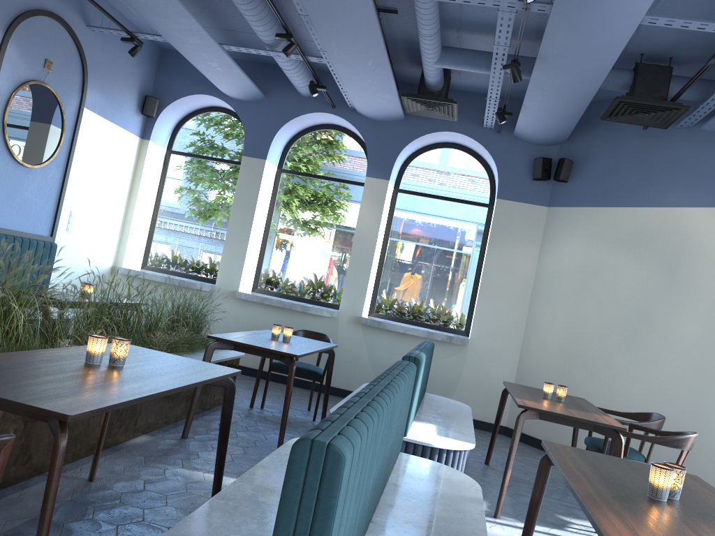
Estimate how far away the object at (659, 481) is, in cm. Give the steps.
Endpoints: (663, 463), (657, 500)
Physical size ≈ 13.5 cm
Size in pixels = √((663 - 657)² + (500 - 463)²) = 37 px
Focal length ≈ 620 px
Depth = focal length × physical size / size in pixels = 620 × 13.5 / 37 = 226.2 cm
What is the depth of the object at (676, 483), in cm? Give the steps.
Endpoints: (675, 463), (669, 498)
Physical size ≈ 13.1 cm
Size in pixels = √((675 - 669)² + (498 - 463)²) = 36 px
Depth = focal length × physical size / size in pixels = 620 × 13.1 / 36 = 225.6 cm
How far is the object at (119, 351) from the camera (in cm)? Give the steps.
Endpoints: (122, 337), (117, 366)
Physical size ≈ 12.9 cm
Size in pixels = √((122 - 117)² + (366 - 337)²) = 29 px
Depth = focal length × physical size / size in pixels = 620 × 12.9 / 29 = 275.8 cm
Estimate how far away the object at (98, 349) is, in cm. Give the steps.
Endpoints: (98, 334), (94, 364)
Physical size ≈ 12.9 cm
Size in pixels = √((98 - 94)² + (364 - 334)²) = 30 px
Depth = focal length × physical size / size in pixels = 620 × 12.9 / 30 = 266.6 cm
